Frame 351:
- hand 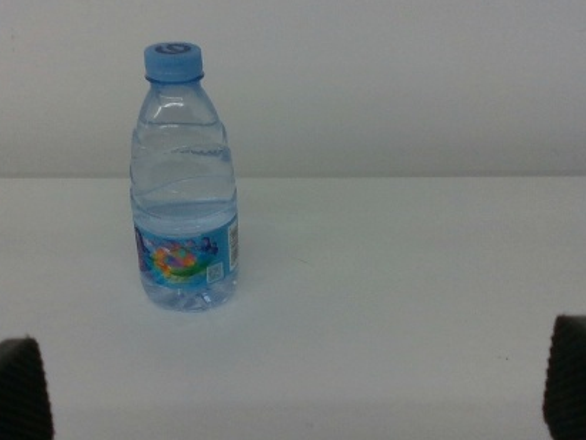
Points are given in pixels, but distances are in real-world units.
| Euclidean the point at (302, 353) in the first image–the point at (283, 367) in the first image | 17 millimetres |
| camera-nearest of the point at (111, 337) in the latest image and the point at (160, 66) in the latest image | the point at (160, 66) in the latest image |
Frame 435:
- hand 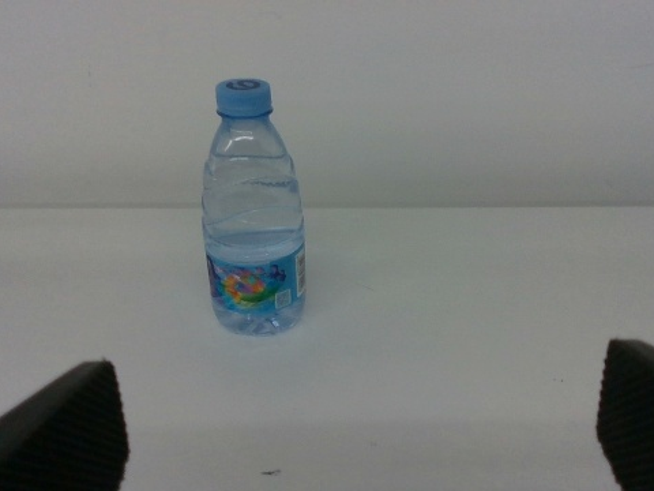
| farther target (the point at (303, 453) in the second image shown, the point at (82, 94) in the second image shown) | the point at (82, 94) in the second image shown |
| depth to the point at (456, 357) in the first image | 398 millimetres |
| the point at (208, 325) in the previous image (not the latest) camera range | 414 millimetres |
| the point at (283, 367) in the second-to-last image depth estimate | 383 millimetres |
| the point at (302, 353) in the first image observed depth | 394 millimetres |
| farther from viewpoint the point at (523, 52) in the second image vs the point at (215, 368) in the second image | the point at (523, 52) in the second image |
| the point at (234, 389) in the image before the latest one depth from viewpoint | 365 millimetres |
